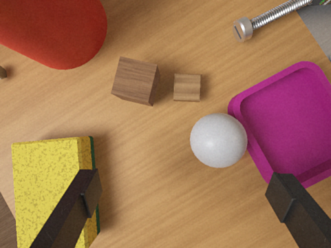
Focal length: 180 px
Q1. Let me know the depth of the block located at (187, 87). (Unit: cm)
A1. 15.4 cm, roughly.

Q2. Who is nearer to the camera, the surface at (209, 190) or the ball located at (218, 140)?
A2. Should be the ball located at (218, 140).

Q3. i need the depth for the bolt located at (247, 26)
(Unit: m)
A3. That's 0.146 m.

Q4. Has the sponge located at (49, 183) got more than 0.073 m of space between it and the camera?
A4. yes

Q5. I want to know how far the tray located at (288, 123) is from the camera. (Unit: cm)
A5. Around 15.8 cm.

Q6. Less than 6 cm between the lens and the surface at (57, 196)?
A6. no

